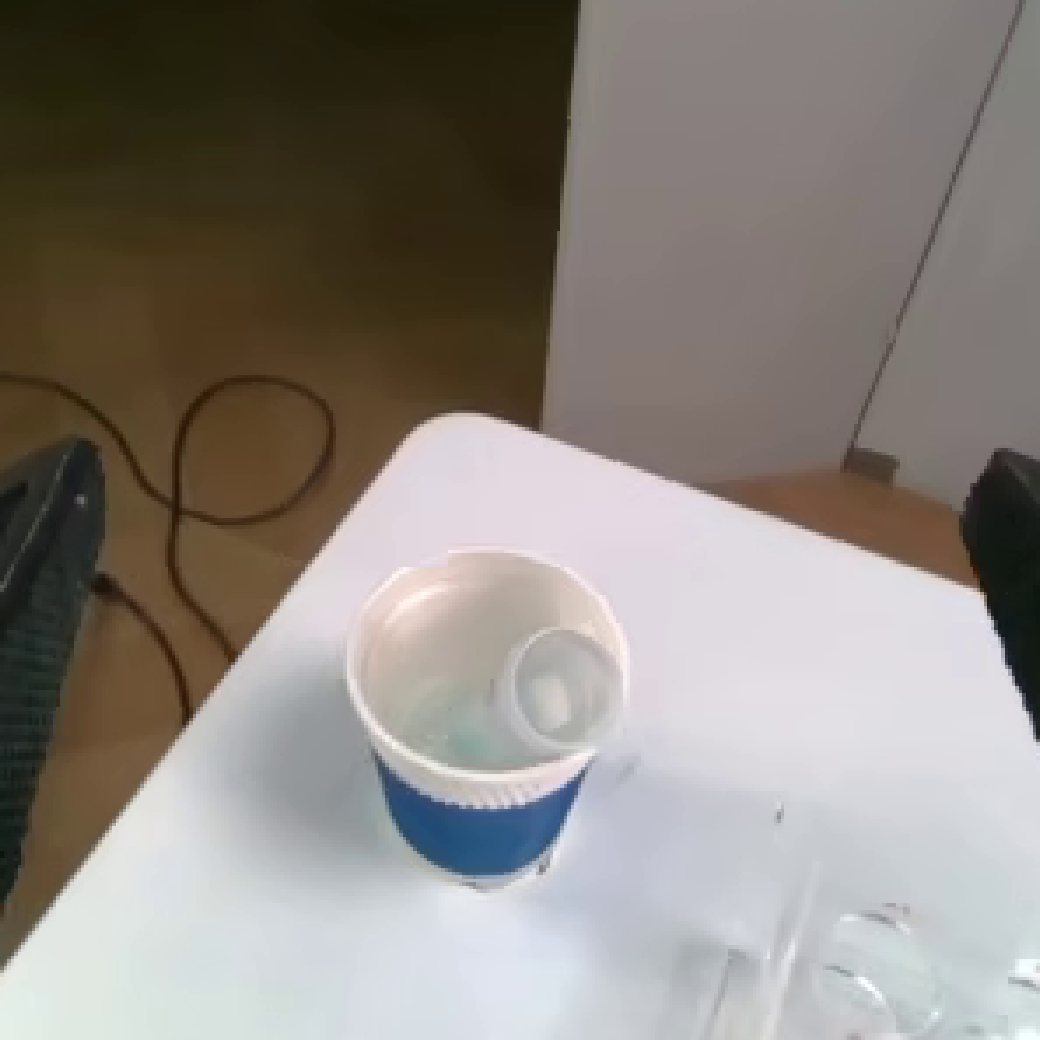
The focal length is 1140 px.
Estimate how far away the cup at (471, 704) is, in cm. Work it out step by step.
Actual size ≈ 7.1 cm
Opposite edges: (352, 646), (588, 761)
Size in pixels = √((588 - 352)² + (761 - 646)²) = 263 px
Depth = focal length × actual size / size in pixels = 1140 × 7.1 / 263 = 30.8 cm
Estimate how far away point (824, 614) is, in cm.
42.7
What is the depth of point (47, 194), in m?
1.993
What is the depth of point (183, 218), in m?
1.935
